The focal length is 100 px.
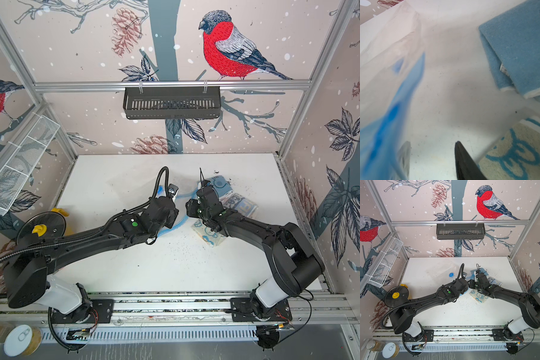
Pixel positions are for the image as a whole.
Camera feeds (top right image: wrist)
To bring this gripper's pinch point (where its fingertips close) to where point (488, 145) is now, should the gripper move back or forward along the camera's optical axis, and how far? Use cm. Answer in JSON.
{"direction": "forward", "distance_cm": 6.9}

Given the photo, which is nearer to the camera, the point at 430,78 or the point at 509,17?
the point at 509,17

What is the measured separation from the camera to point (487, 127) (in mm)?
169

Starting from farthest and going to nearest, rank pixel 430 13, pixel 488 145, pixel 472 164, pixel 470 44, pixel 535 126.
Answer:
pixel 430 13
pixel 470 44
pixel 488 145
pixel 535 126
pixel 472 164

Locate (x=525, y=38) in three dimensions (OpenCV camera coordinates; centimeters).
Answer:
(10.2, -6.7, 16.0)

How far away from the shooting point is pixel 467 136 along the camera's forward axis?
174 mm

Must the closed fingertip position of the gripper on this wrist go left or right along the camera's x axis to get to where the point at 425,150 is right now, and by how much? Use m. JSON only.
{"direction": "left", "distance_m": 0.030}

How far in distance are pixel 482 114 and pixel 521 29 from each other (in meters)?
0.128

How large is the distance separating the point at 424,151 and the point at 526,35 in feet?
0.776

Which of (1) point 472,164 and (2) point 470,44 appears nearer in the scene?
(1) point 472,164

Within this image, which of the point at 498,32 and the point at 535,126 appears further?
the point at 498,32

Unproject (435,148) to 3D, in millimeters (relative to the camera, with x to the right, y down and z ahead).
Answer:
(-27, 100, 182)

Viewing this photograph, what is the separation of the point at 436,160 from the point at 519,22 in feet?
0.794

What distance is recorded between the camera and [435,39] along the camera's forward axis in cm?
24.5

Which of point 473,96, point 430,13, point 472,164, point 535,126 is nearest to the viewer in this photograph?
point 472,164

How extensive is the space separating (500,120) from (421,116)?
141mm

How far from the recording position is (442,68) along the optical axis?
0.717ft

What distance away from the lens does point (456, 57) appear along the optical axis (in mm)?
215

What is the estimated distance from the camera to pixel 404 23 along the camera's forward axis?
0.305 meters

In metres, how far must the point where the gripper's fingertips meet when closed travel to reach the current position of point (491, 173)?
0.087

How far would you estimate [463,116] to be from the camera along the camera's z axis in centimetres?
18.3

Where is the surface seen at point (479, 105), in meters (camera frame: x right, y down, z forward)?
(0.048, 0.024, 0.180)

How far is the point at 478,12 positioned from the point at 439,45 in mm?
102

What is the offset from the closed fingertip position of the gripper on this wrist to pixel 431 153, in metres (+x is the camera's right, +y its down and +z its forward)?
(-0.019, 0.059, 0.088)

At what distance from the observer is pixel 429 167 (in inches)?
6.96

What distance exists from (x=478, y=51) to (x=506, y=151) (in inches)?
6.04

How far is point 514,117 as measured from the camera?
0.164 metres
